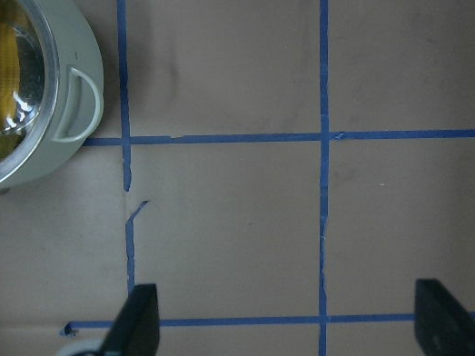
The distance from the fingertips to the pot seen at <74, 57> is 13.0 in.
